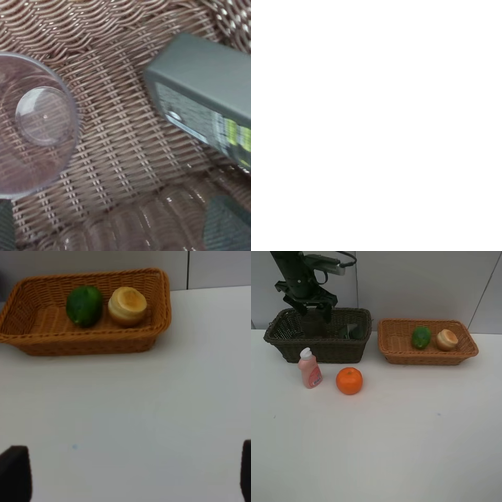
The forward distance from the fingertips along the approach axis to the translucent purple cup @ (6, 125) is 12.4 cm.
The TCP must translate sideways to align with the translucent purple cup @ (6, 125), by 7.2 cm left.
